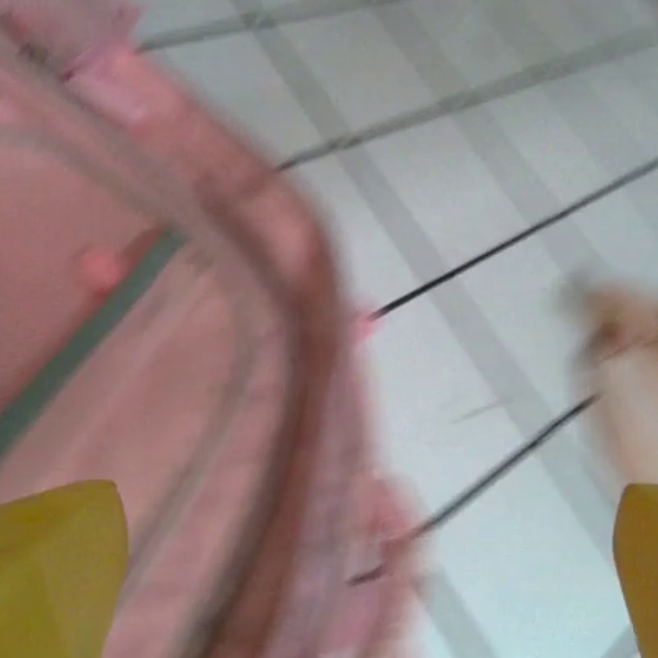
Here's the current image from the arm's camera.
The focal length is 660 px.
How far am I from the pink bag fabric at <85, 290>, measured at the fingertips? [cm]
17.2 cm.
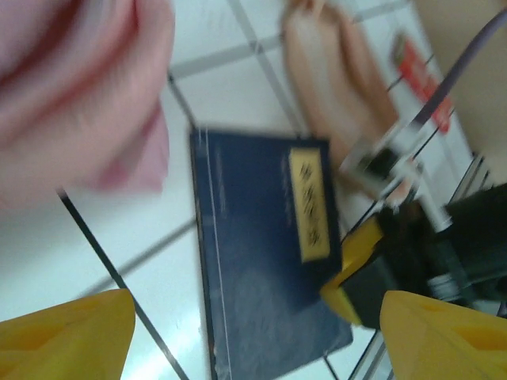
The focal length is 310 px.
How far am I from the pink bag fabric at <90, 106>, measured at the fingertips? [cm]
10.7 cm.
